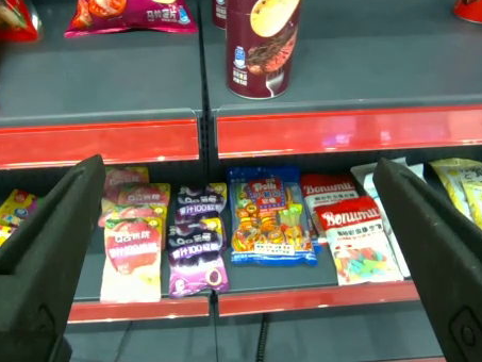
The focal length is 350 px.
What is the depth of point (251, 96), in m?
0.347
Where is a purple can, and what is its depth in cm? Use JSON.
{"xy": [264, 7], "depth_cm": 28.7}
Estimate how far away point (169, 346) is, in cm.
69.9
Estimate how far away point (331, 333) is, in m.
0.702
